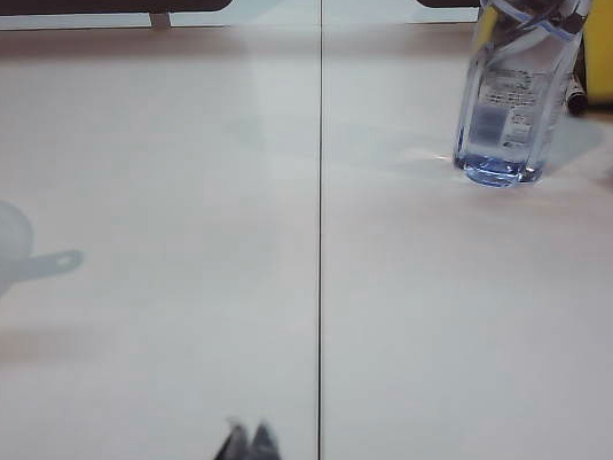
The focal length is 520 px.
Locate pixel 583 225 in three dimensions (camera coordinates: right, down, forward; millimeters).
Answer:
(173, -3, 328)

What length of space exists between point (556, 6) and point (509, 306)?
170 millimetres

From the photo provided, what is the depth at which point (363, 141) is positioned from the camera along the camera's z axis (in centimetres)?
41.8

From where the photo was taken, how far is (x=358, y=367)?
24.6 centimetres

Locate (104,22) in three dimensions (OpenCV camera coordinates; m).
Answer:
(-0.259, -0.267, 0.672)

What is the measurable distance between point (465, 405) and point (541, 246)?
5.03 inches

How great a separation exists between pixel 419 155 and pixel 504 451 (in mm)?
236

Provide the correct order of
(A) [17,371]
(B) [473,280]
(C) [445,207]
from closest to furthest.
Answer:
(A) [17,371] → (B) [473,280] → (C) [445,207]

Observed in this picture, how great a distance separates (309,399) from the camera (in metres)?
0.23

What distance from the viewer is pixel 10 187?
373 millimetres

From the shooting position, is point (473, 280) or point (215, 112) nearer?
point (473, 280)

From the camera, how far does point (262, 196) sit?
0.36m

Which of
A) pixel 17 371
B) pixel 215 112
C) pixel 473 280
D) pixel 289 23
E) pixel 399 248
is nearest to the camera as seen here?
pixel 17 371

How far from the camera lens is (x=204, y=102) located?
480mm

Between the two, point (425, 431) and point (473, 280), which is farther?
point (473, 280)

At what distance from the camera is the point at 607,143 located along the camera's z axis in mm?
408

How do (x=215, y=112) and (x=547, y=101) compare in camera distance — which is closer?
(x=547, y=101)

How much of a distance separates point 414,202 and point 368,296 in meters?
0.10

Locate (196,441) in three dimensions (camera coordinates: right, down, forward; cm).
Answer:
(-4.6, 8.8, 21.8)

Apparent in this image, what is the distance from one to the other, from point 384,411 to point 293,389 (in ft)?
0.14

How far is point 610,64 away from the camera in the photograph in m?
0.44

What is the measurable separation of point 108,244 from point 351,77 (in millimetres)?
306

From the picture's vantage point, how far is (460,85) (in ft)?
1.64
